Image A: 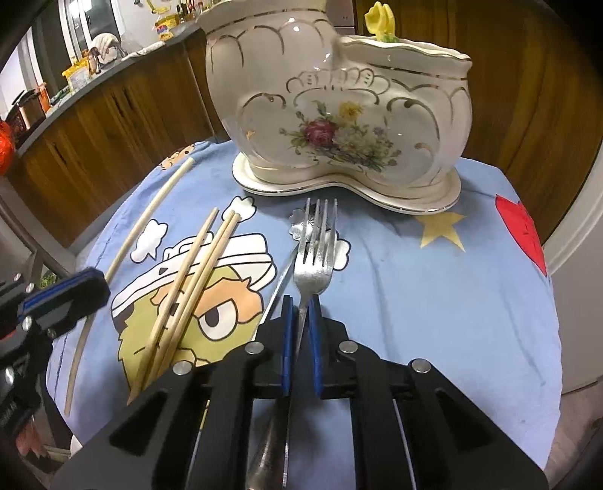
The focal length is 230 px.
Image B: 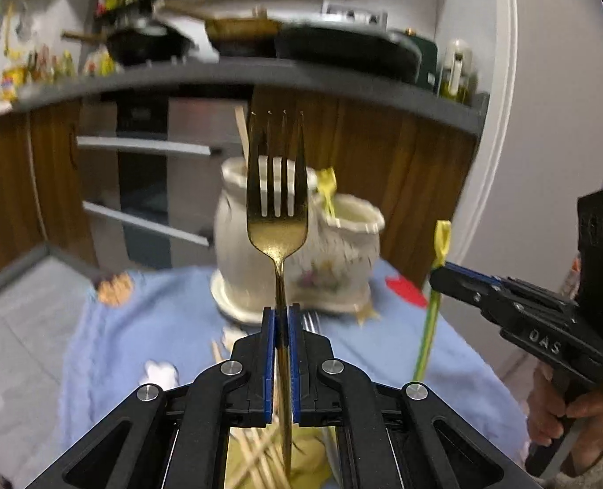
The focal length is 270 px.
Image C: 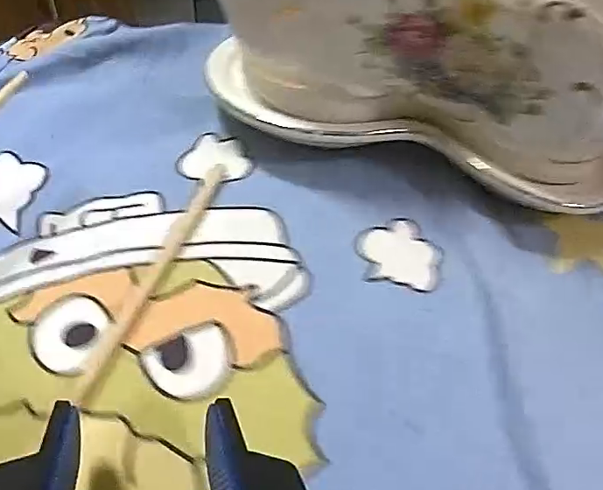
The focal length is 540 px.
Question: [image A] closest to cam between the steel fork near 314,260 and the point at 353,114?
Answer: The point at 353,114 is closest.

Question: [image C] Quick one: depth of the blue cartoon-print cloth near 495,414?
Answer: That's 5.7in.

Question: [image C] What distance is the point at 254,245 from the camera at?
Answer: 7.1in.

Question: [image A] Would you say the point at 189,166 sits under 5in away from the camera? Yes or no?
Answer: no

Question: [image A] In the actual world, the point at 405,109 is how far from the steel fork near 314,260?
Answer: Around 4.0in, point to point.

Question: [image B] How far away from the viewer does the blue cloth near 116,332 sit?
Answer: 8.0in.

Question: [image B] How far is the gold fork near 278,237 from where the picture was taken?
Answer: Maybe 5.3in.

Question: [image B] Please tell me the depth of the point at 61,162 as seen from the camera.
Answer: About 24.8in.

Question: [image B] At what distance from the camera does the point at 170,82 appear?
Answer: Roughly 17.4in from the viewpoint.

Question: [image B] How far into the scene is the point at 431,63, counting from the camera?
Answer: That's 24.0in.

